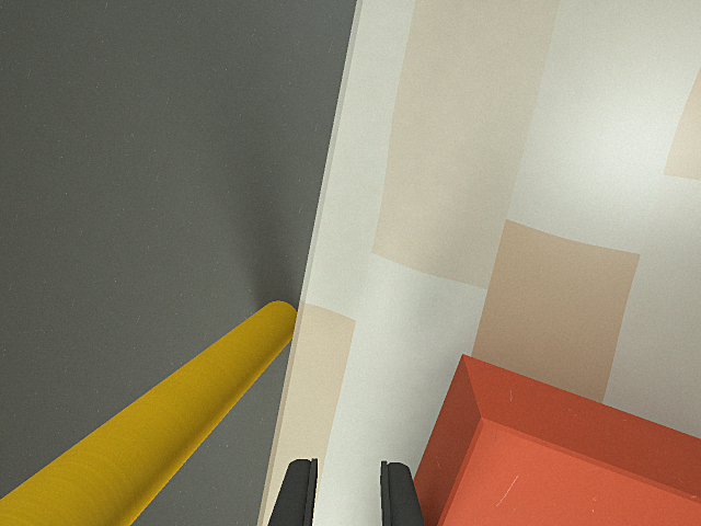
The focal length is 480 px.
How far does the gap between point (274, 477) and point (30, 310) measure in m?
1.210

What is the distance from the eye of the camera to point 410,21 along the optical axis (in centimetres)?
12.1

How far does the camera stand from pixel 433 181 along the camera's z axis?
125mm

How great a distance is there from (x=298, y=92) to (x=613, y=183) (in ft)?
3.019

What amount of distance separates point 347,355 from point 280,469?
4.1 cm

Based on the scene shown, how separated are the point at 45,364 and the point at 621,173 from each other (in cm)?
130.4

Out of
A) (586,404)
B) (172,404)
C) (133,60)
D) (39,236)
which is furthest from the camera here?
(39,236)

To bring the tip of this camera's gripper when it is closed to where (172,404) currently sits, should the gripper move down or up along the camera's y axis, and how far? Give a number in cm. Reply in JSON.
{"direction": "down", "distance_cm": 10.8}

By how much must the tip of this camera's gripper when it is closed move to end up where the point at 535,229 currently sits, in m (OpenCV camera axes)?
(0.048, -0.057, 0.009)

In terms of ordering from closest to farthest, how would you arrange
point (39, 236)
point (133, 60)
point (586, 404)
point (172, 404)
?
point (586, 404), point (172, 404), point (133, 60), point (39, 236)

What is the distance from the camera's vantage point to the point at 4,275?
1.111 m

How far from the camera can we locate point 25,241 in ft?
3.581

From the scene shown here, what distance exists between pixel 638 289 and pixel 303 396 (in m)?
0.093

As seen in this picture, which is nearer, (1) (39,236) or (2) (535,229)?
(2) (535,229)

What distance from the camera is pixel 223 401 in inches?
24.57

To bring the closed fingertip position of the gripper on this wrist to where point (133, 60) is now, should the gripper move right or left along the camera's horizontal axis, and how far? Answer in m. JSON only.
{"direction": "left", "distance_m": 0.452}

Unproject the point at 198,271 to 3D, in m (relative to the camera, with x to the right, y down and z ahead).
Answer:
(-0.330, 0.018, 1.046)

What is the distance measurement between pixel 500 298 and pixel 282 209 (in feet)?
2.959

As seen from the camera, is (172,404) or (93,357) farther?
(93,357)

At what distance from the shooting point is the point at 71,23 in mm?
1007

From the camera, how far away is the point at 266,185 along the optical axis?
0.999 metres

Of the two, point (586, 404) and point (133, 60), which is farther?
point (133, 60)

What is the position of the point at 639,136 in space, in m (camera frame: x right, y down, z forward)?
(0.070, -0.031, 0.117)

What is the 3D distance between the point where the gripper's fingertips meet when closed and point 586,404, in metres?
0.062

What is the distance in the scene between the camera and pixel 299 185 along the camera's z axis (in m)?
0.990

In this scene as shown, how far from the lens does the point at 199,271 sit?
3.429 ft

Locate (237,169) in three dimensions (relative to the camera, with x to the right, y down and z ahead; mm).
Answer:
(-236, -195, 1003)
